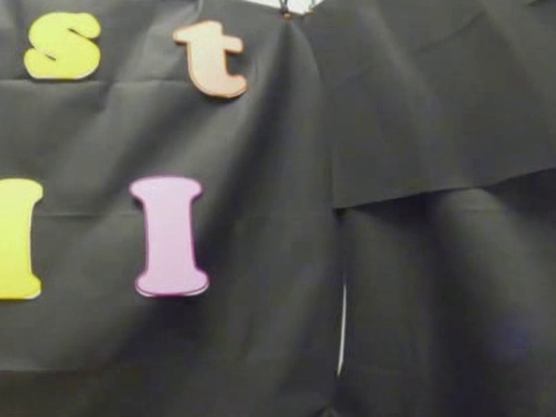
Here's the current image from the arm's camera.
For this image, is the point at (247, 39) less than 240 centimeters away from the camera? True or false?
True.
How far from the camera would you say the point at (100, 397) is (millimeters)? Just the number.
798
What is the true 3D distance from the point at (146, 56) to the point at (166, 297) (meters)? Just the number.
0.744
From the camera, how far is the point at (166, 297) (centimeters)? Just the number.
92.3
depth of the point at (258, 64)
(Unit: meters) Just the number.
1.226
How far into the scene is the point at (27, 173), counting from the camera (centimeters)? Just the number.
87.6
